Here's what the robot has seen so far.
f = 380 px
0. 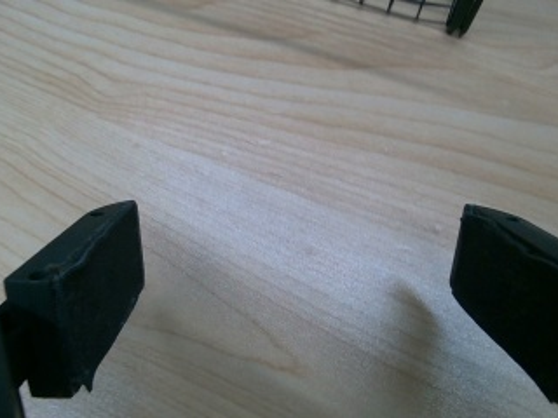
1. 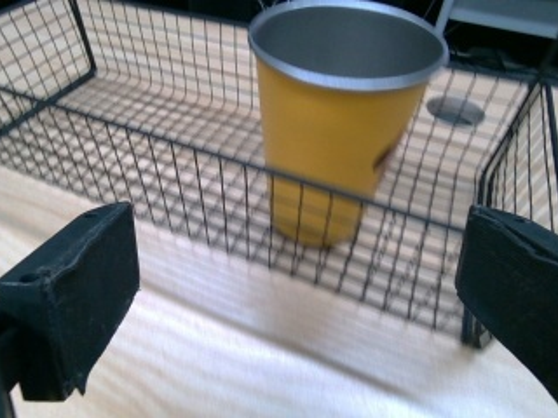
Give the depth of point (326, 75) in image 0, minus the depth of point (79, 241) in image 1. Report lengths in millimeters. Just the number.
91
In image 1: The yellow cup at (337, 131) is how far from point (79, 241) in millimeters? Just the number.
115
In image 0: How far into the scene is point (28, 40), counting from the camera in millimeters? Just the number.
160
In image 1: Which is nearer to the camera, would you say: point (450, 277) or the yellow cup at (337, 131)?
yellow cup at (337, 131)
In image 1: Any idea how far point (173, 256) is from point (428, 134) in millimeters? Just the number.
224
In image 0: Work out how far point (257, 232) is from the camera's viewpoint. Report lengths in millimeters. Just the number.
120
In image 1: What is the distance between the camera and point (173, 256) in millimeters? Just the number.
223
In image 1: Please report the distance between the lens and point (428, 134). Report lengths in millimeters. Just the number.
313
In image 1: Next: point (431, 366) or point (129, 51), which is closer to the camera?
point (431, 366)
